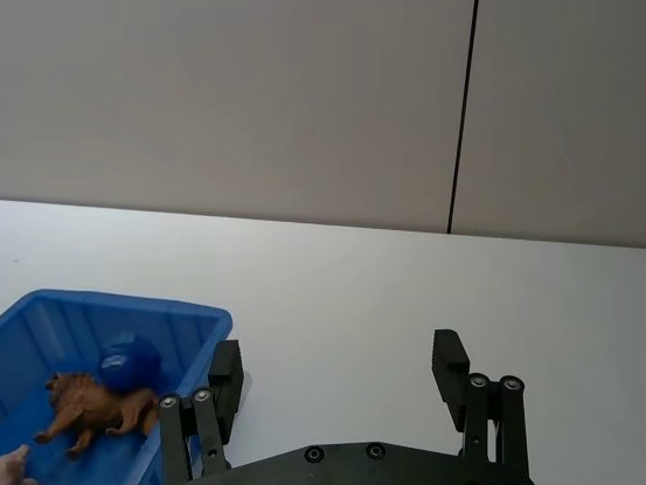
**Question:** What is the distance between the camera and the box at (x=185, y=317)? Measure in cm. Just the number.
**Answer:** 35.2

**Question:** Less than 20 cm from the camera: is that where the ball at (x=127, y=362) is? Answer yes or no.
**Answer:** No

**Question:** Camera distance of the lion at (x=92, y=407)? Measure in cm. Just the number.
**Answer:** 33.2

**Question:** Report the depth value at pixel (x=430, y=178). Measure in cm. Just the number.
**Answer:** 54.3

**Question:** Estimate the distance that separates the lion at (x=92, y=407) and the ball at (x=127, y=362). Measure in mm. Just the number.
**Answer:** 39

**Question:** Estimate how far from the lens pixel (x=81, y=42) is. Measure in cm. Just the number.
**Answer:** 53.2

